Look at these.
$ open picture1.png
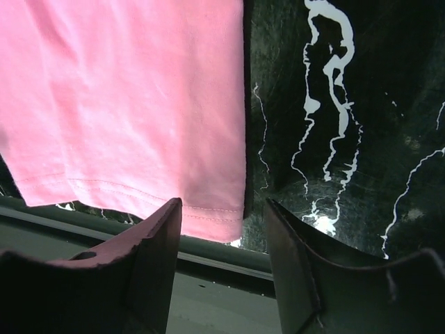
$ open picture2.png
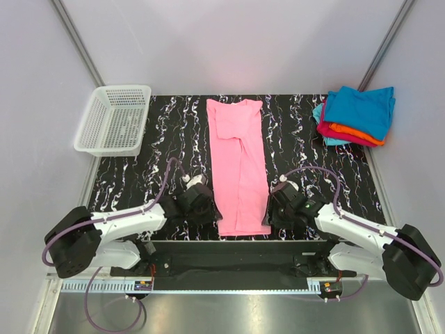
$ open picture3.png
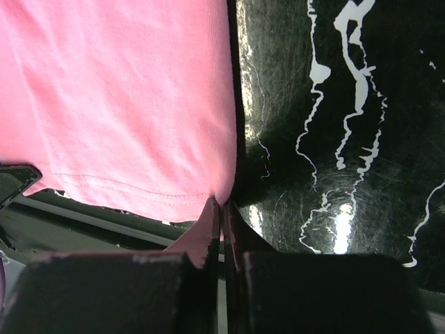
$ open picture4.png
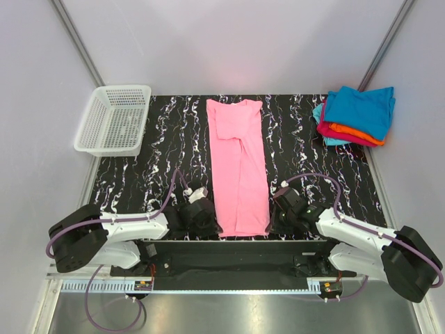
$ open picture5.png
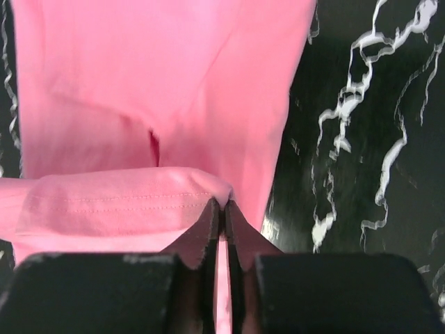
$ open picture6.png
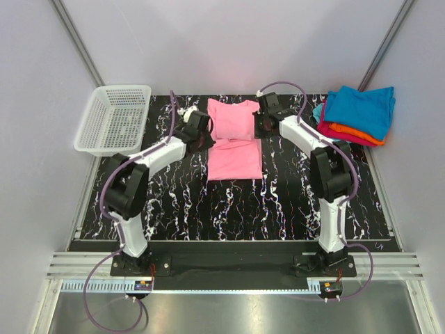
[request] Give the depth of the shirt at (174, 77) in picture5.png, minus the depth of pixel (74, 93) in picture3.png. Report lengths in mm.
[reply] 60 millimeters
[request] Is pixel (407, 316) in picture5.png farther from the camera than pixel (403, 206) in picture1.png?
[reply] no
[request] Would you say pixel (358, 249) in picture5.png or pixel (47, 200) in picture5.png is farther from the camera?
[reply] pixel (358, 249) in picture5.png
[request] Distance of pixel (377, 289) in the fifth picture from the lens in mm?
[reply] 32 millimeters
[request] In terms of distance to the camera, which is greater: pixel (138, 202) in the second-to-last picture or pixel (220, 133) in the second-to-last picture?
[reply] pixel (220, 133) in the second-to-last picture
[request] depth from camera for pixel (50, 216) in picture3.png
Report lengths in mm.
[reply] 271 millimeters
